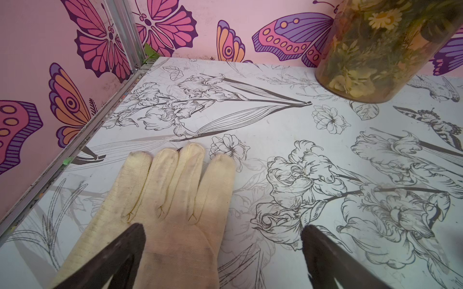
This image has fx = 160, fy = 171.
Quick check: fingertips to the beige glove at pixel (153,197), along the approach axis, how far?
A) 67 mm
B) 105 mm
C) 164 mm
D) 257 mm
A)

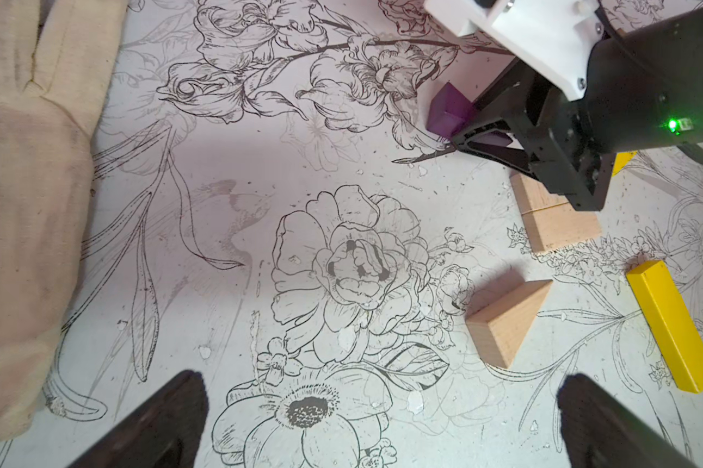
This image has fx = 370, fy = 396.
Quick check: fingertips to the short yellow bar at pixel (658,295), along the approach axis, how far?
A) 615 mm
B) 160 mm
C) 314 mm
B)

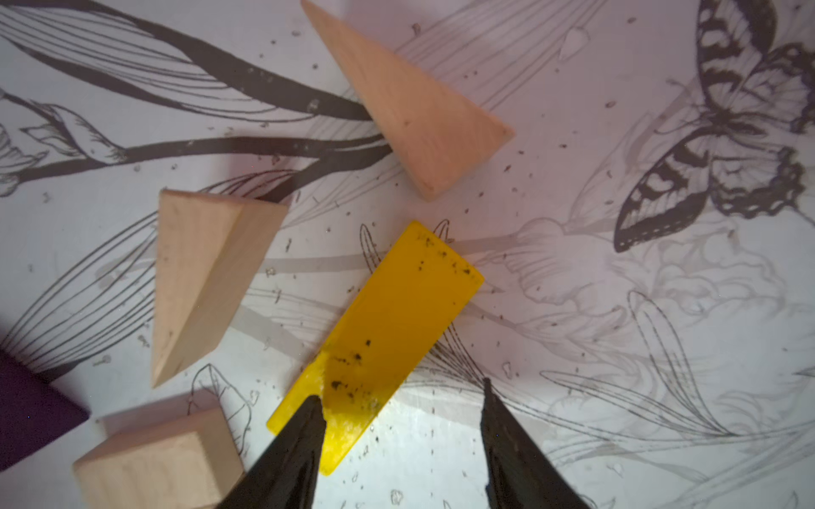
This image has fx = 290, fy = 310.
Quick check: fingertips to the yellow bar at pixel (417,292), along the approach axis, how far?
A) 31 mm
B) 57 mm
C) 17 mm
C)

